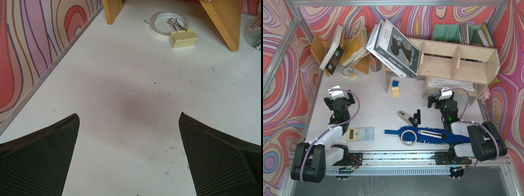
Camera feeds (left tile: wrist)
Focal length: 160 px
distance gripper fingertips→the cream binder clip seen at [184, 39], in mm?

It's 260 mm.

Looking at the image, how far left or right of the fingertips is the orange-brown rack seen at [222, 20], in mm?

My estimate is 177 mm to the right.

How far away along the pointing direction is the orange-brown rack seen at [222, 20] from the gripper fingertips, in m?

Around 0.224 m to go.

